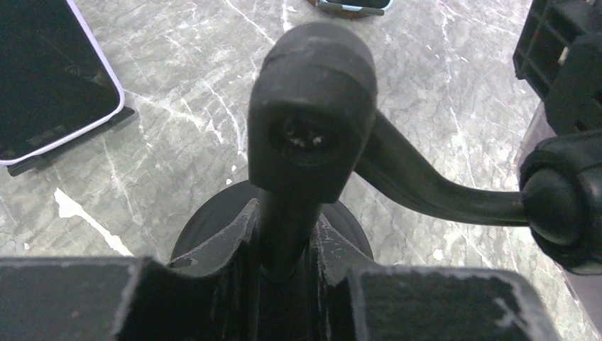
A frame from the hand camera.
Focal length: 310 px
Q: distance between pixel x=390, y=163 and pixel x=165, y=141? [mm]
approx. 175mm
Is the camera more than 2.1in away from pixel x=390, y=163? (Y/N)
Y
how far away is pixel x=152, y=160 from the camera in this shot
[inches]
approx. 7.8in
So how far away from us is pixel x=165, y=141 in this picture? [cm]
approx. 20.7cm
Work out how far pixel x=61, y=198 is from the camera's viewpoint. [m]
approx. 0.176m
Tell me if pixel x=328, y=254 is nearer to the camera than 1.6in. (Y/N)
N
